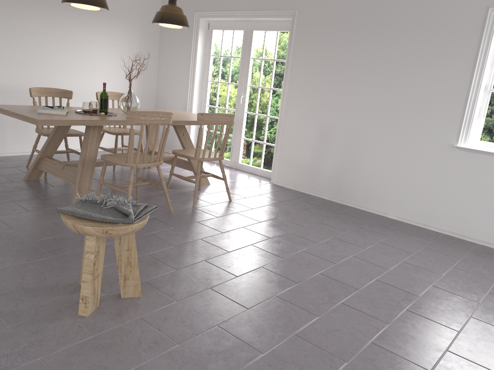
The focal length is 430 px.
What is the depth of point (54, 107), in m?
3.866
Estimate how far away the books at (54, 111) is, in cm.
388.6
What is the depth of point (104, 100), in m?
4.168
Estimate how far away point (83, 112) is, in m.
4.187
